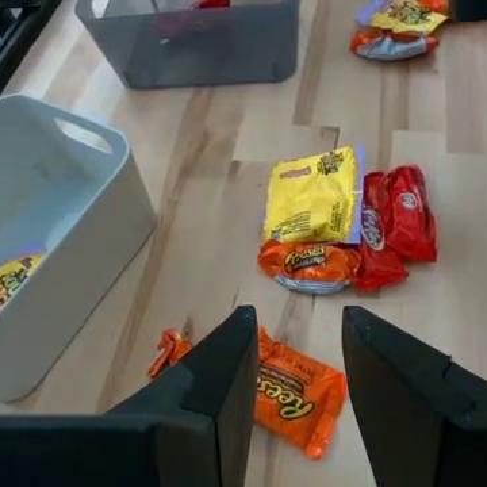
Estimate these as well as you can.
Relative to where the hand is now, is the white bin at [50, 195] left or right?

Left.

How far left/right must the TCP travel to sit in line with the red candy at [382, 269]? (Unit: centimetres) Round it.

Right by 7cm.

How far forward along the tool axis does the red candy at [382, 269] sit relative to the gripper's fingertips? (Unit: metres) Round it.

About 0.18m.

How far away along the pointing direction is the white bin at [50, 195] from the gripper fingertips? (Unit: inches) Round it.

About 11in.

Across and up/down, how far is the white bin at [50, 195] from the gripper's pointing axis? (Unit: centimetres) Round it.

Left by 19cm / down by 3cm.

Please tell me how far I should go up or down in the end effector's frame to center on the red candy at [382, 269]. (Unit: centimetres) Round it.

Down by 6cm.

